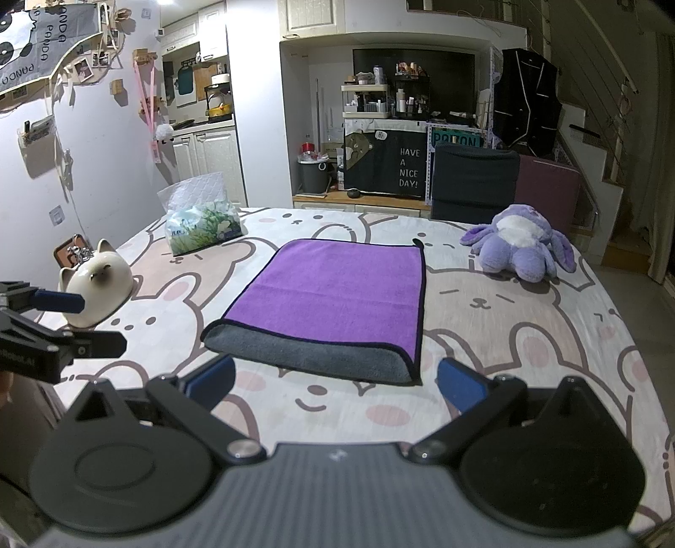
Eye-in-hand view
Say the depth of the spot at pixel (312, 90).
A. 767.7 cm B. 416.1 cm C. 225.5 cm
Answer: C
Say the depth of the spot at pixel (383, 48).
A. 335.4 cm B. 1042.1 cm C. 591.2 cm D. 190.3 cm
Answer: D
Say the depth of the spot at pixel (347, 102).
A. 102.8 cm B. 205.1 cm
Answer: B
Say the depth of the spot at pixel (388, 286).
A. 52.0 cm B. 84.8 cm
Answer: A
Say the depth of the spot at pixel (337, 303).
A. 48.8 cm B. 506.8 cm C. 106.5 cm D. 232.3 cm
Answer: A
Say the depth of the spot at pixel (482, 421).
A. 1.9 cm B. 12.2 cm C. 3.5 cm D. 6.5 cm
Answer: D
